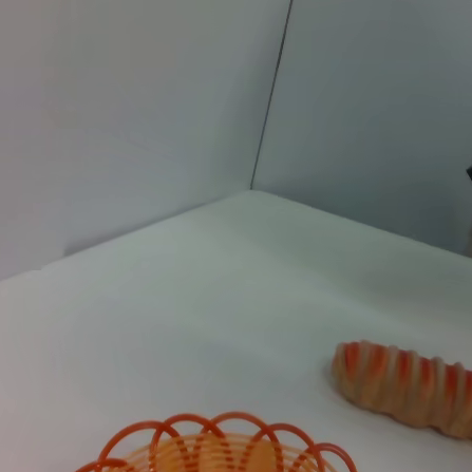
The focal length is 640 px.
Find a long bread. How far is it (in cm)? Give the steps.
Position in the image: (432, 393)
Endpoints: (423, 428), (441, 360)
Size in the image = √((441 - 423)² + (428 - 360)²) = 70 px
Physical size ≈ 4.8 cm
Distance = focal length × physical size / size in the image = 640 × 4.8 / 70 = 43.9 cm
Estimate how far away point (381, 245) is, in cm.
78.9
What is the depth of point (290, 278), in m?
0.643
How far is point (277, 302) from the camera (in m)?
0.586
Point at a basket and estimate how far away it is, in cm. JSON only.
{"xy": [212, 469], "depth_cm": 32.6}
